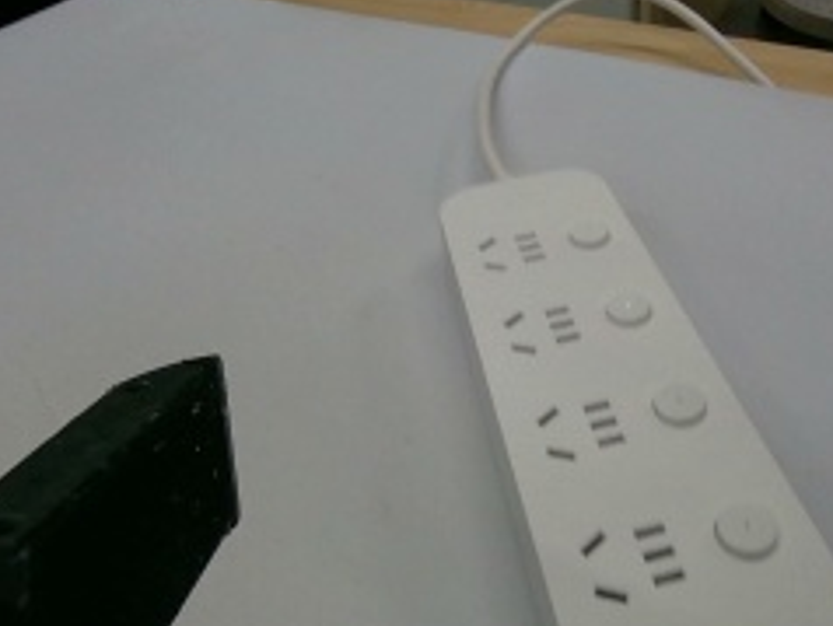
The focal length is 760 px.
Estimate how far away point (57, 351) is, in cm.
29.0
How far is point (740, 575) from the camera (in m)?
0.172
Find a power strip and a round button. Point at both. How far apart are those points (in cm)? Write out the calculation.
Power strip: at (691, 589), depth ~ 17.1 cm
Round button: at (743, 526), depth ~ 17.8 cm
Gap across the image ~ 1.9 cm
Depth gap = 17.8 - 17.1 = 0.7 cm
Straight-line distance = sqrt(gap across the image**2 + depth gap**2) = sqrt(1.9**2 + 0.7**2) = 2.0 cm
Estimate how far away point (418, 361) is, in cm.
27.1
